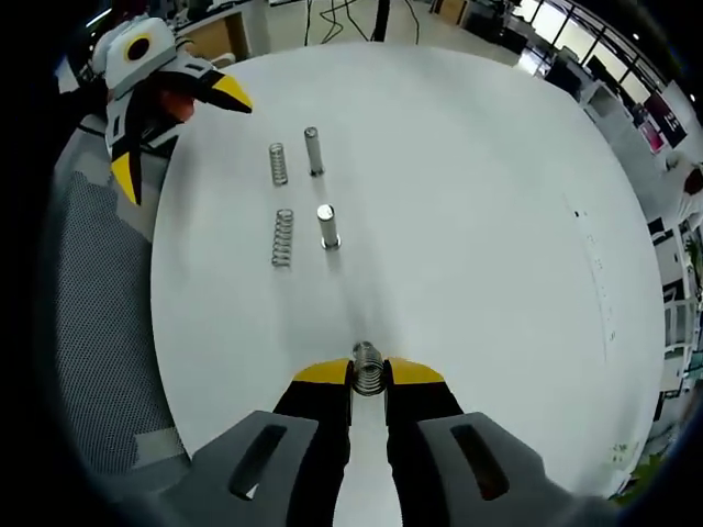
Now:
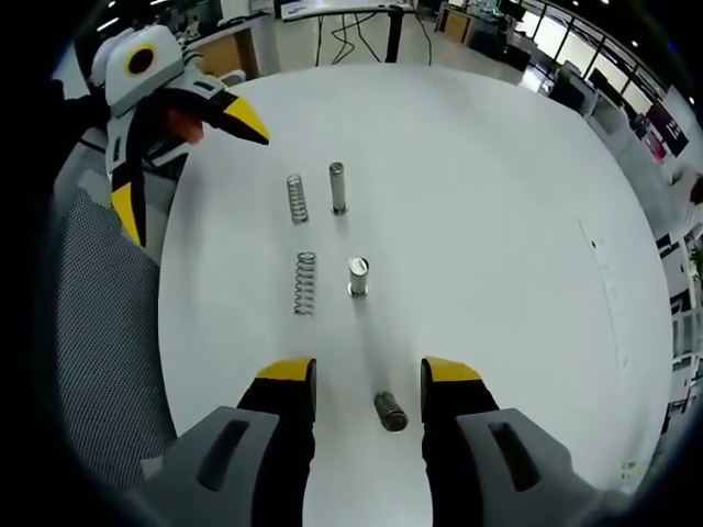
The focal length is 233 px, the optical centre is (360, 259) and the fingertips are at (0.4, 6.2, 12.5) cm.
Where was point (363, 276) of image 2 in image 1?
[329, 221]
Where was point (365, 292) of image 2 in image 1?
[338, 244]
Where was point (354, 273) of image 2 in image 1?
[321, 219]
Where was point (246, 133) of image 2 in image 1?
[232, 104]
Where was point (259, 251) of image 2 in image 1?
[243, 212]
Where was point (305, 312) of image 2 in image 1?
[282, 264]
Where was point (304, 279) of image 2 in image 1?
[282, 234]
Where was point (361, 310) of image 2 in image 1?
[334, 261]
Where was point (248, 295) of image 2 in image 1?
[232, 252]
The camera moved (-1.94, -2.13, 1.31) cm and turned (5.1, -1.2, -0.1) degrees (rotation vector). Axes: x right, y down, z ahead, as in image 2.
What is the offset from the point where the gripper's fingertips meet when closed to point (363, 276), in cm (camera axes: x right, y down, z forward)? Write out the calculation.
In image 1: (329, 221)
Lens distortion: small
With the camera's turn undone = (329, 221) rotated by (-5.1, 1.2, 0.1) degrees = (334, 242)
Disparity in y = 242 − 276 = -34 px
Pixels from centre = 242 − 259 = -17 px
Depth = (focal length × move down − pixels from centre × move ahead) ÷ disparity = (233 × (-2.13) − (-17) × 1.31) ÷ (-34) = (-496.29 − (-22.27)) ÷ (-34) = -474.02 ÷ (-34) = 13.9 cm
Right of the camera = (x − centre x) × depth ÷ focal length = (363 − 360) × 13.9 ÷ 233 = 0.2 cm
Down from the camera = (y − centre y) × depth ÷ focal length = (276 − 259) × 13.9 ÷ 233 = 1.0 cm
From the fingertips = (right, down, depth) − fingertips = (0.2, 1.0, 13.9) − (0.4, 6.2, 12.5) = (-0.2, -5.2, 1.4) cm
If I closed now, would that point be between the fingertips? no
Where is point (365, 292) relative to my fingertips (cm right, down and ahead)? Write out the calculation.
In image 1: (338, 244)
Lens distortion: small
With the camera's turn undone = (338, 244) rotated by (-5.1, 1.2, 0.1) degrees = (343, 265)
Disparity in y = 265 − 292 = -27 px
Pixels from centre = 265 − 259 = 6 px
Depth = (focal length × move down − pixels from centre × move ahead) ÷ disparity = (233 × (-2.13) − 6 × 1.31) ÷ (-27) = (-496.29 − 7.86) ÷ (-27) = -504.15 ÷ (-27) = 18.7 cm
Right of the camera = (x − centre x) × depth ÷ focal length = (365 − 360) × 18.7 ÷ 233 = 0.4 cm
Down from the camera = (y − centre y) × depth ÷ focal length = (292 − 259) × 18.7 ÷ 233 = 2.6 cm
From the fingertips = (right, down, depth) − fingertips = (0.4, 2.6, 18.7) − (0.4, 6.2, 12.5) = (0.0, -3.6, 6.2) cm
If I closed now, would that point be between the fingertips? no
